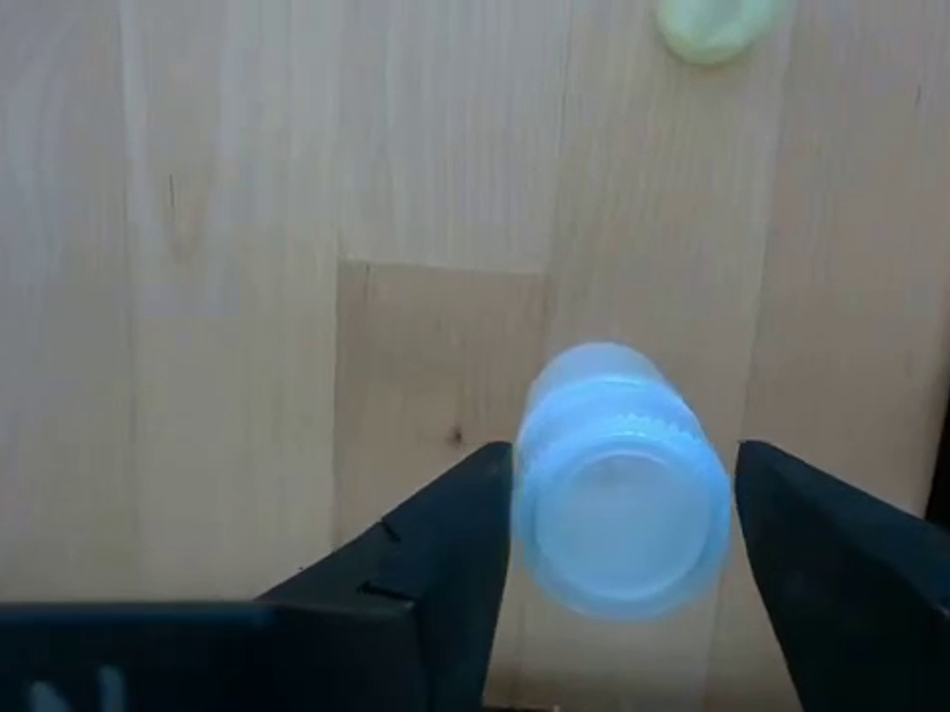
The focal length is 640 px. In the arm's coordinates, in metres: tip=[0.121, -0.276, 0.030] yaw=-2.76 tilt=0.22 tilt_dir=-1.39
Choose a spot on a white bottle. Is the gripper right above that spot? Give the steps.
White bottle: pixel (624, 487)
Where the gripper would land: (621, 473)
Gap right in the picture: about -0.003 m
Gap up in the picture: about 0.004 m
Picture right, in the arm's axes = (cos(yaw), sin(yaw)) = (cos(-2.76), sin(-2.76)) = (-0.928, -0.372)
Picture up, in the arm's axes = (-sin(yaw), cos(yaw)) = (0.372, -0.928)
Move = gap right * picture right + gap up * picture up = -0.003 * (-0.928, -0.372) + 0.004 * (0.372, -0.928) = (0.004, -0.003) m
Goal = tip + move = (0.121, -0.276) + (0.004, -0.003) = (0.125, -0.279) m
Length of the move = sqrt(0.004^2 + (-0.003)^2) = 0.005 m
Lined up (within 0.02 m)? 0.005 < 0.02, so yes
